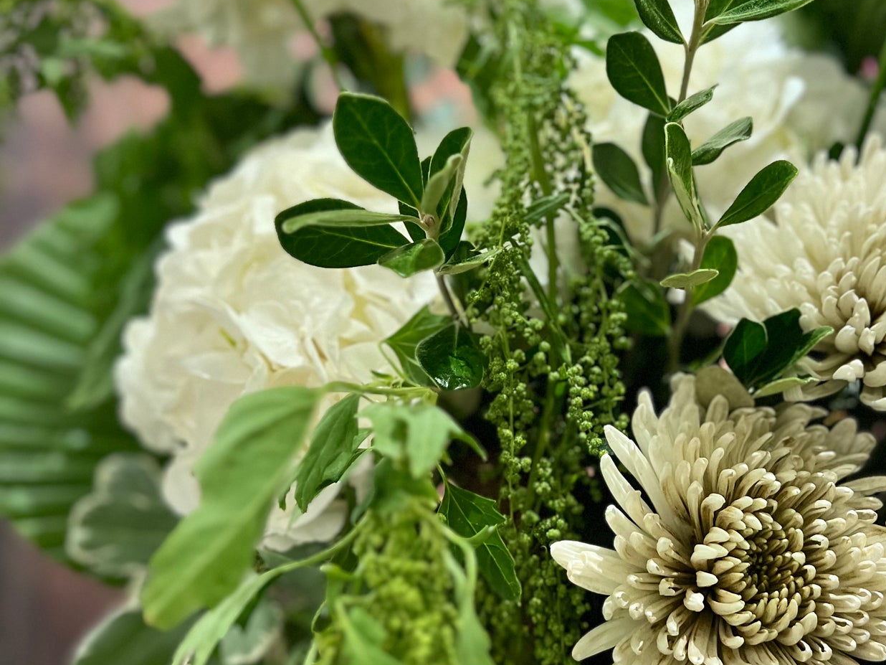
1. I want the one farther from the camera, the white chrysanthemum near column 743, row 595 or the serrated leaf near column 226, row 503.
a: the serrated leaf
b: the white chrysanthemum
b
